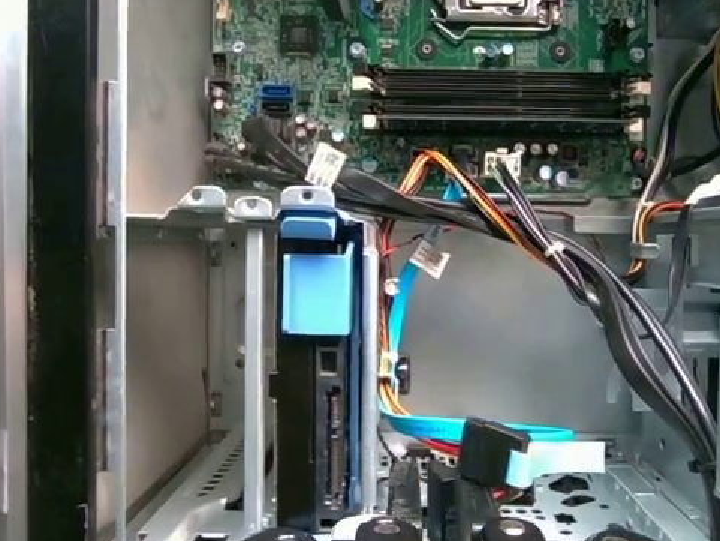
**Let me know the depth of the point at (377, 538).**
0.110 m

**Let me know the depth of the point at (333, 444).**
0.202 m

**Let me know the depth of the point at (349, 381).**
0.205 m

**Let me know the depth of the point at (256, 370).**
0.198 m

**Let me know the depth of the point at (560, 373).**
0.347 m

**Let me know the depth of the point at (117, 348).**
0.189 m

